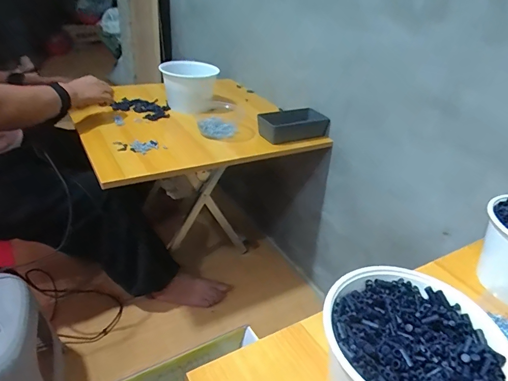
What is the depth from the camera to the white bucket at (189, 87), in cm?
109.9
